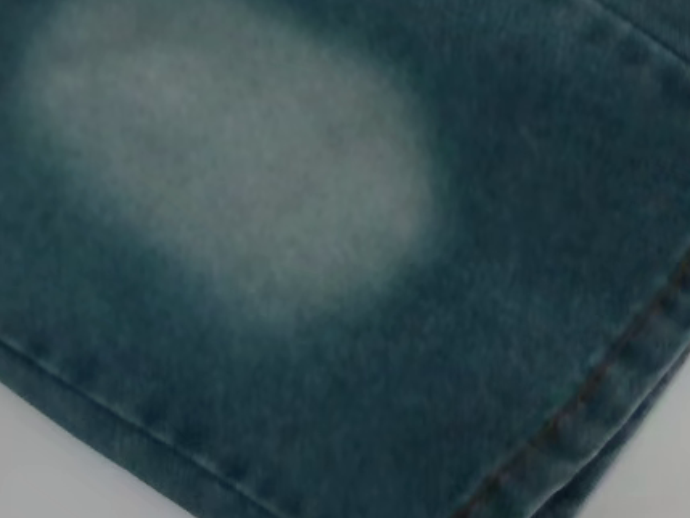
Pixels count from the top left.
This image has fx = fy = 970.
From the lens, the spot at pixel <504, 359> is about 0.283 meters away.
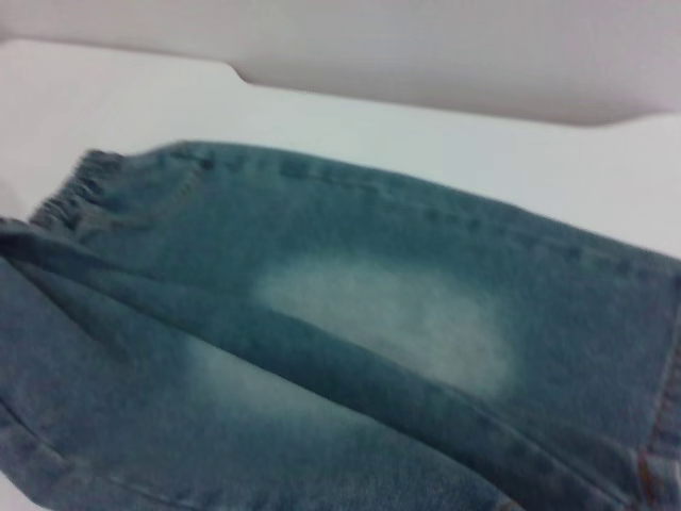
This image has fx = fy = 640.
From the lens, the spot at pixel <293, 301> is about 0.440 meters away.
